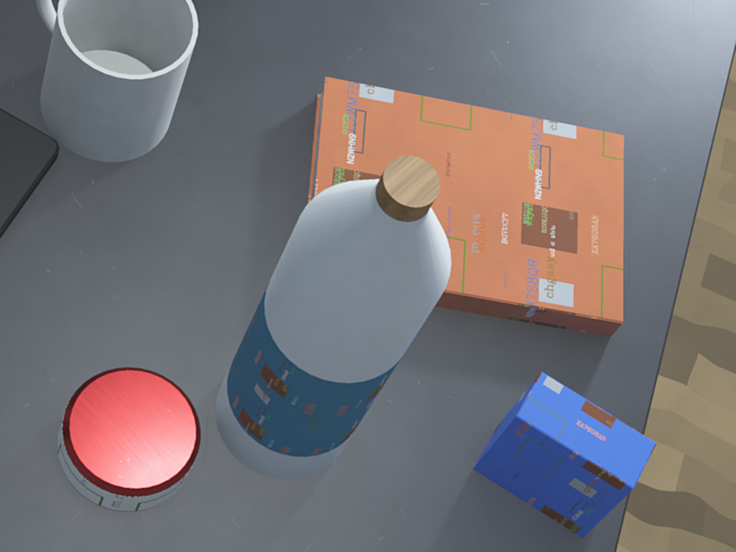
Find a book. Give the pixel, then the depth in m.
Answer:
(495, 199), 1.358 m

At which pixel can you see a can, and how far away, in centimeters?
[129,439], 120.1 centimeters

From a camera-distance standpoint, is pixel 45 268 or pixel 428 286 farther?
pixel 45 268

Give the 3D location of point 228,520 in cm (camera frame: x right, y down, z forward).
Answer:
(-8.7, 15.2, 123.1)

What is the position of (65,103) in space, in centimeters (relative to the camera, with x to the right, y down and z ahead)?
(-19.6, -11.2, 128.1)

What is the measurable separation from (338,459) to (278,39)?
0.318 metres

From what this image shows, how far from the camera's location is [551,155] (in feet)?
4.549

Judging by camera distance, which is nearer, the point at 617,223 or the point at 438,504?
the point at 438,504

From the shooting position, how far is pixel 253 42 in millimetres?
1395

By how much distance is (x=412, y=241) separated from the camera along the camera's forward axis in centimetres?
102.5

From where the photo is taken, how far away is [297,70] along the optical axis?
1394 millimetres

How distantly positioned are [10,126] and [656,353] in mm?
464

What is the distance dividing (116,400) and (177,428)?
4.1 centimetres

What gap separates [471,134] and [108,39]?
0.847 ft

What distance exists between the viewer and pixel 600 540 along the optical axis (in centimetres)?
128.9

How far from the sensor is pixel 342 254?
1035mm

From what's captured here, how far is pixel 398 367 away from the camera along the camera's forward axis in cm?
130.8

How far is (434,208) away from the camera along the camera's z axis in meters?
1.343

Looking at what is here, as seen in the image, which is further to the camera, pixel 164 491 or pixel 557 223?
pixel 557 223
